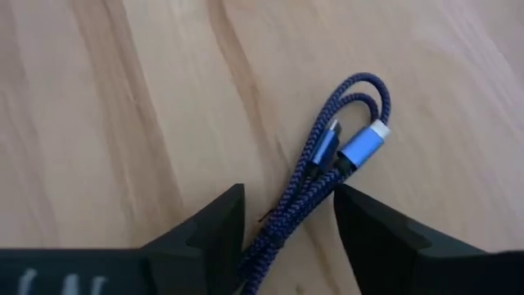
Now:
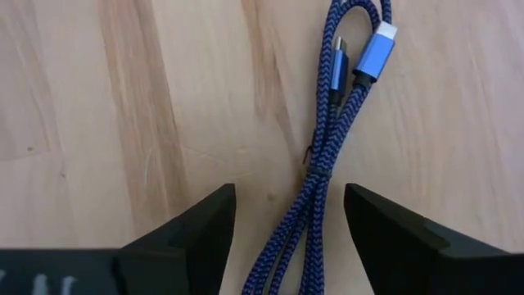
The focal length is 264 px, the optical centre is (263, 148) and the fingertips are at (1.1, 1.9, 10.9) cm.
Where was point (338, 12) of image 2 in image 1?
[335, 105]
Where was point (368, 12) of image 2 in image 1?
[368, 106]
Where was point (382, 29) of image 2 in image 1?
[376, 124]
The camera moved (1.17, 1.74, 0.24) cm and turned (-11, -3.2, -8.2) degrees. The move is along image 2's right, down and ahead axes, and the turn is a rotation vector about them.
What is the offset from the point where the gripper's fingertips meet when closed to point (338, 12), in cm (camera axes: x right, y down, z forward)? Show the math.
Match in image 1: (335, 105)
Lens distortion: small
Corrected for the turn = (335, 105) rotated by (11, 3.2, 8.2) degrees = (365, 62)
Shift in y = 62 - 12 = 50 px
Pixels from centre = 62 - 148 = -86 px
Depth = (focal length * move down - pixels from centre * move ahead) / shift = (264 * 1.74 - (-86) * 0.24) / 50 = (459.36 - (-20.64)) / 50 = 480 / 50 = 9.6 cm
Right of the camera = (x - centre x) * depth / focal length = (338 - 263) * 9.6 / 264 = 2.7 cm
Down from the camera = (y - centre y) * depth / focal length = (12 - 148) * 9.6 / 264 = -4.9 cm
Offset = (right, down, depth) - fingertips = (2.7, -4.9, 9.6) - (1.1, 1.9, 10.9) = (1.6, -6.8, -1.3) cm
Between the fingers? no
